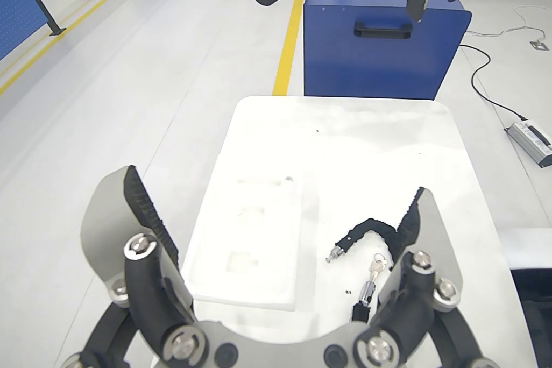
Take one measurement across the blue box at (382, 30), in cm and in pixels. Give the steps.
True size ≈ 39.8 cm
Endpoints: (304, 30), (465, 30)
Size in pixels = 465 − 304 = 161 px
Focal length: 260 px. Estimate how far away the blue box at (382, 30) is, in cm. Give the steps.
Distance = focal length × true size / size in pixels = 260 × 39.8 / 161 = 64.3 cm
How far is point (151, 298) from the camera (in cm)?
6.9
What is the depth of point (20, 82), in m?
2.071
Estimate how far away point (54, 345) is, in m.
0.922
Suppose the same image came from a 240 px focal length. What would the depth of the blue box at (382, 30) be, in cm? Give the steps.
Distance = focal length × true size / size in pixels = 240 × 39.8 / 161 = 59.3 cm
